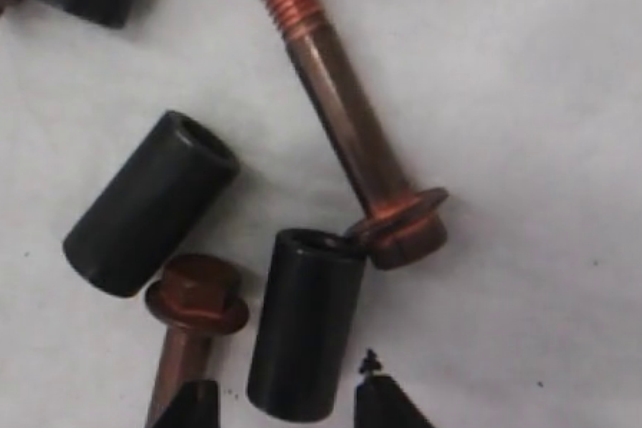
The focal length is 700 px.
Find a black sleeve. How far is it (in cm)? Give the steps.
Location: (304, 315)
Edge pixels: (286, 419), (324, 233)
Size in the image = √((324 - 286)² + (419 - 233)²) = 190 px
True size ≈ 3.6 cm
Depth = focal length · true size / size in the image = 700 · 3.6 / 190 = 13.3 cm
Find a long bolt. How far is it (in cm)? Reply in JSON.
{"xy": [330, 78], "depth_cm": 12.5}
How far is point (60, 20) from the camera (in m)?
0.14
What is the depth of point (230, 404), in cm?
15.2
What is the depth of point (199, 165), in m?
0.13
